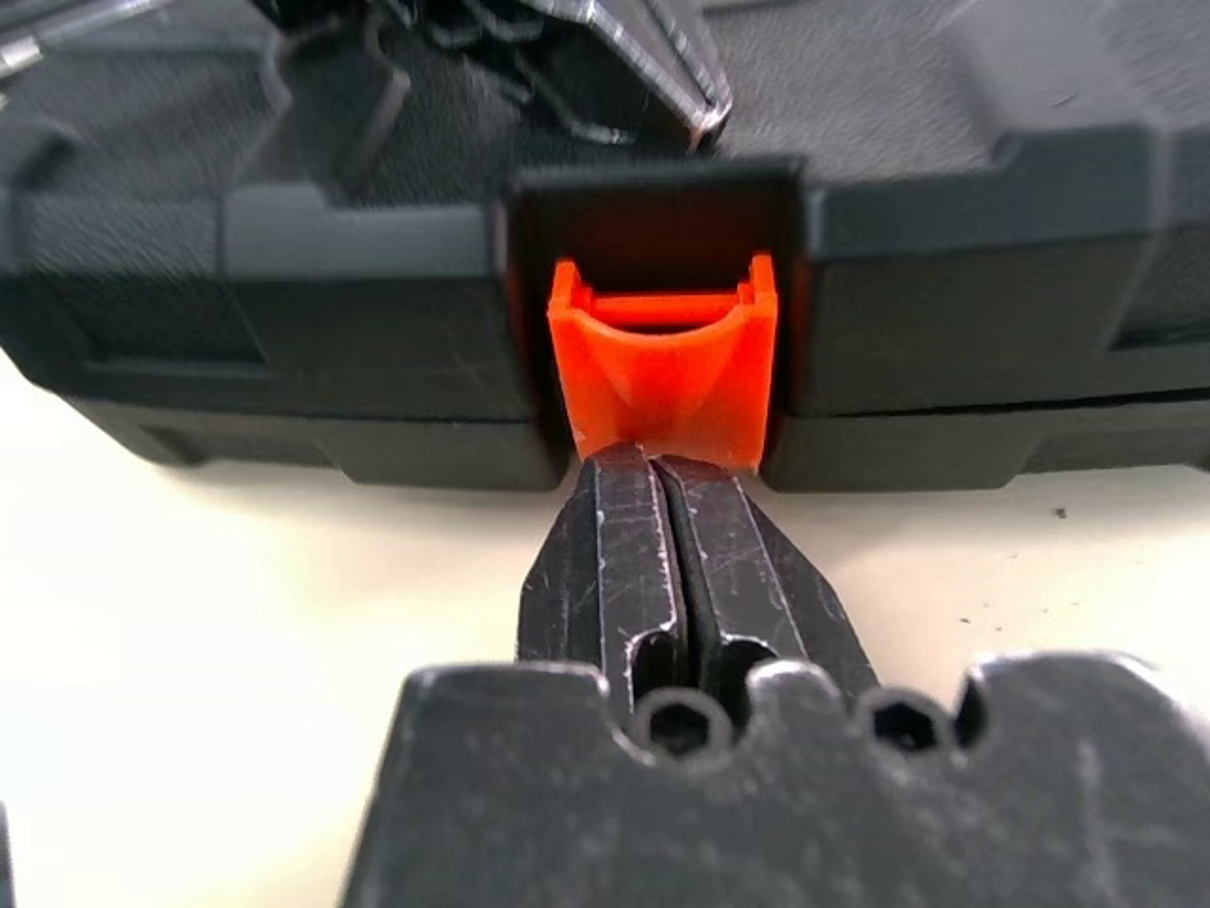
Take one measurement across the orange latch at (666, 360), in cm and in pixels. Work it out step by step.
Real size ~ 2.5 cm
Edges: (556, 360), (774, 360)
Size in the image = 774 - 556 = 218 px
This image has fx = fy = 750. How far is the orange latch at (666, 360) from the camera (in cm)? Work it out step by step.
Depth = focal length * real size / size in the image = 750 * 2.5 / 218 = 8.6 cm
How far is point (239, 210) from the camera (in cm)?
9.5
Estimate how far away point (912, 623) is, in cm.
10.4
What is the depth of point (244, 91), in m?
0.116
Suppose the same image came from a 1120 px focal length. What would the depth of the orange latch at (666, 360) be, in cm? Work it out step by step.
Depth = focal length * real size / size in the image = 1120 * 2.5 / 218 = 12.8 cm
